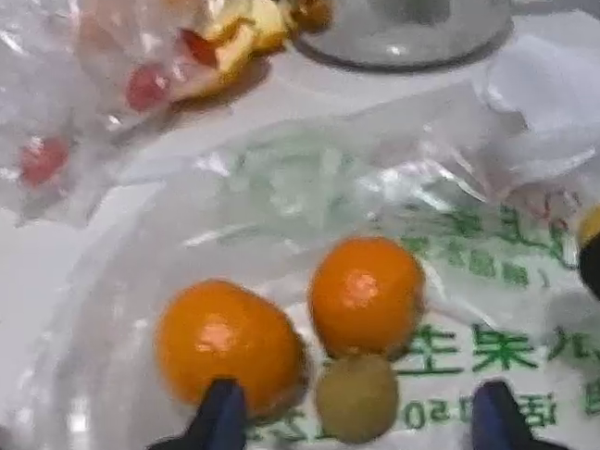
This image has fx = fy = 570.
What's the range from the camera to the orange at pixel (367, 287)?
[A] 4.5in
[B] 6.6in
B
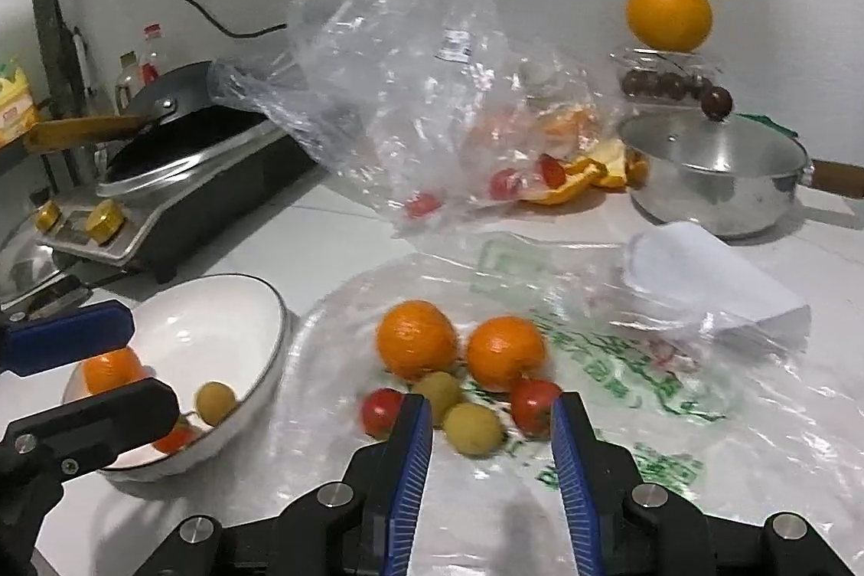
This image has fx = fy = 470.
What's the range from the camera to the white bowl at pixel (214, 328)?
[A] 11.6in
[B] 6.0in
A
